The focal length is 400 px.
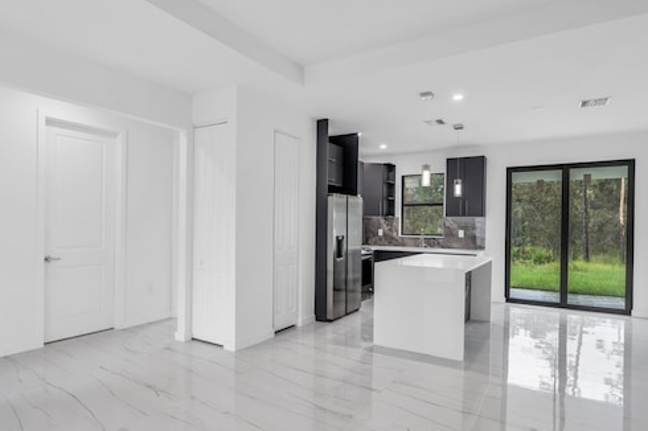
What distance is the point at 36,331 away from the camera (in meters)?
4.08

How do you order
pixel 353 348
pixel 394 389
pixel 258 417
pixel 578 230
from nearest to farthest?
pixel 258 417
pixel 394 389
pixel 353 348
pixel 578 230

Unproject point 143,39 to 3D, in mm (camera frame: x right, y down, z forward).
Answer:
(-1380, -1346, 3086)

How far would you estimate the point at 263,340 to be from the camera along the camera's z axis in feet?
14.6

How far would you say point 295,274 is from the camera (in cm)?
509

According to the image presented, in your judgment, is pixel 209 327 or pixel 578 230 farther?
pixel 578 230

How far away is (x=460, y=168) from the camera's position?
7.03m

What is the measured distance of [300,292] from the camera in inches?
203

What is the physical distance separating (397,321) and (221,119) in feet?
9.41

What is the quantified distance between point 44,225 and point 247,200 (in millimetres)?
2157

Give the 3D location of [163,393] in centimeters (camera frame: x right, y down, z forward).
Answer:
(-125, 138, 307)

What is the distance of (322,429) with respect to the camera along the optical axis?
2.57 meters

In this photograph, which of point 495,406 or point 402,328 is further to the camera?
point 402,328

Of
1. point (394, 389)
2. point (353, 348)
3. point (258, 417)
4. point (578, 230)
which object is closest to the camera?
point (258, 417)

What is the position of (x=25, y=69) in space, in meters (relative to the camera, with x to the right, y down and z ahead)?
(-2.29, -1.12, 3.09)

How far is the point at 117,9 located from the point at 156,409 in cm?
274

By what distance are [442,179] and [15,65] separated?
6448 millimetres

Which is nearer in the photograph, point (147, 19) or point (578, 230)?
point (147, 19)

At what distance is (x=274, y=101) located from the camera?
4.61m

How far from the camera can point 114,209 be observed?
4.93 metres

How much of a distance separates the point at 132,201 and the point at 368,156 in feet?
15.7

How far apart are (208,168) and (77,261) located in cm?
187

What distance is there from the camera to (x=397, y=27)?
128 inches
